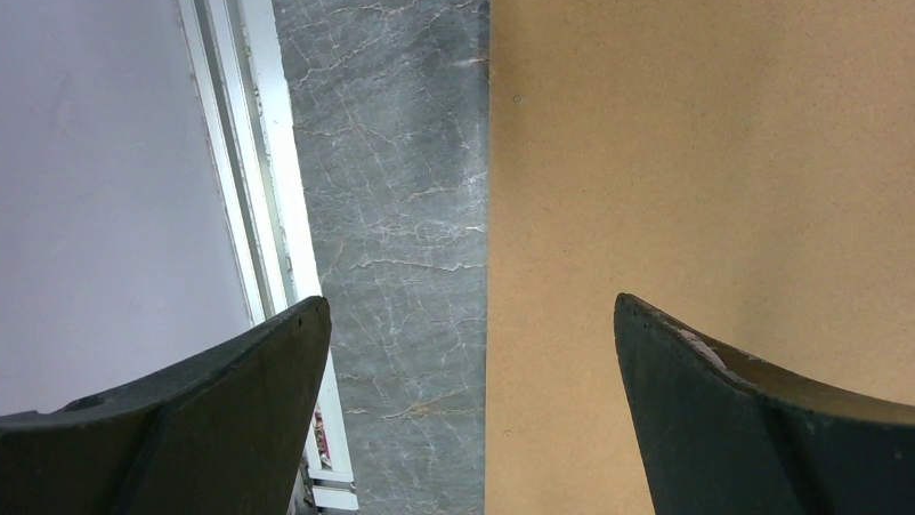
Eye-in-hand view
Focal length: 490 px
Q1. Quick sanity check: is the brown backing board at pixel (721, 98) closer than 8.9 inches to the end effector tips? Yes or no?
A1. Yes.

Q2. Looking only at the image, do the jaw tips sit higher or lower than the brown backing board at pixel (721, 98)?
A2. Lower.

